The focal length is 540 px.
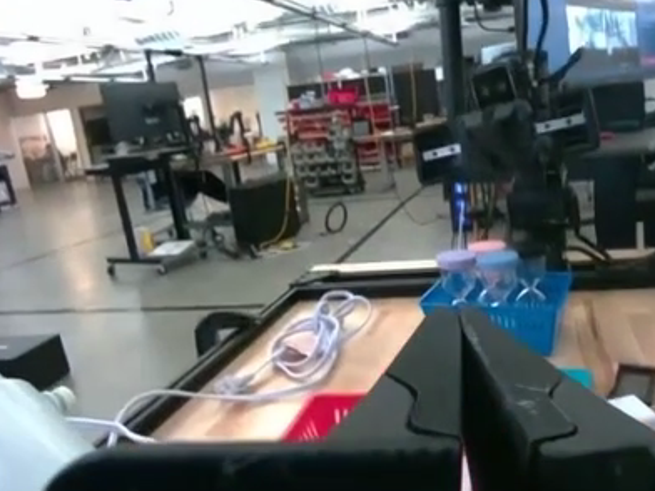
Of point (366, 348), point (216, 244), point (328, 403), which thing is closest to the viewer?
point (328, 403)

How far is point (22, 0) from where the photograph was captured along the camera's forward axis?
5.22 m

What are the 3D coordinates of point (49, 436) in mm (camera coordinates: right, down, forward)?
(-140, 98, 303)

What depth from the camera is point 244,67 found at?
5412 mm

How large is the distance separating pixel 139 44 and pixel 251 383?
547.9 cm

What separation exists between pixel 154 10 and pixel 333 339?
5408 millimetres

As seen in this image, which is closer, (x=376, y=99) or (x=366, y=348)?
(x=366, y=348)

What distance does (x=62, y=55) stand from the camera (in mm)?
5517

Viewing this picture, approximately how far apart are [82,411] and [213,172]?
2.88 meters

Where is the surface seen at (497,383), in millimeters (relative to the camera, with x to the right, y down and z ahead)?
(23, 19, 72)

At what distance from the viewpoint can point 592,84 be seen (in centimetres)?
107.7

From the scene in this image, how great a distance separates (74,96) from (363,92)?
2857mm

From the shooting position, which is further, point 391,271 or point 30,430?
point 391,271

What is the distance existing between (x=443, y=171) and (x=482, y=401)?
502mm

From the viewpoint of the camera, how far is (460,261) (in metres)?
0.56

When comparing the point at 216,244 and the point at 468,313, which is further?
the point at 216,244

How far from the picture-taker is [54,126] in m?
5.80

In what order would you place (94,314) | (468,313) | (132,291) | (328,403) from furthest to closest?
(132,291) > (94,314) > (328,403) > (468,313)

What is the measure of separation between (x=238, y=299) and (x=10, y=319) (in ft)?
4.97

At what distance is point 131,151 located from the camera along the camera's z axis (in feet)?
13.35

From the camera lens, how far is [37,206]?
6174 millimetres

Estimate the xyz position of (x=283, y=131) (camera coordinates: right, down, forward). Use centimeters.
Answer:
(-41.3, -112.7, 543.4)

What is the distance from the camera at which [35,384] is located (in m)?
2.76
